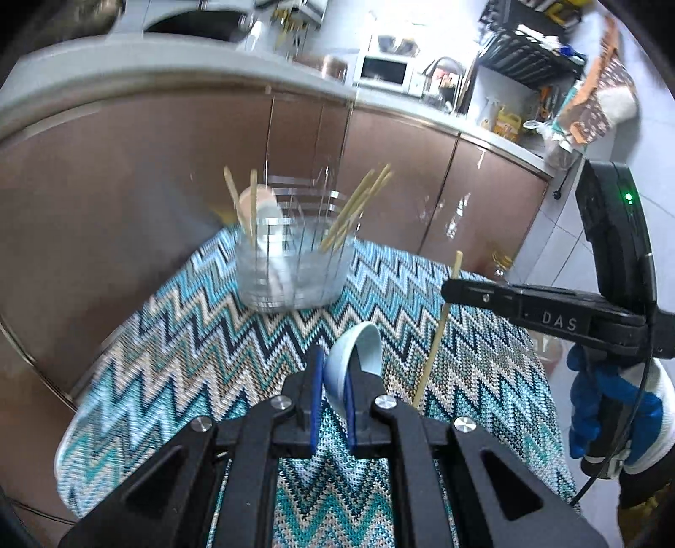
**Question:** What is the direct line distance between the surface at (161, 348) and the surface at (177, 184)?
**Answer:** approx. 234 mm

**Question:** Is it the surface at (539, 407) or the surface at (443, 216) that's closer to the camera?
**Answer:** the surface at (539, 407)

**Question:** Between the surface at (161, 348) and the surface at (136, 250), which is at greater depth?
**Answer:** the surface at (136, 250)

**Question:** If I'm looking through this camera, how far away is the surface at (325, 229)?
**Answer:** approx. 273 mm

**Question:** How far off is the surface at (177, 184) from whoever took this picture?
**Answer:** approx. 312 mm

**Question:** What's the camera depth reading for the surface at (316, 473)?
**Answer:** approx. 179 mm

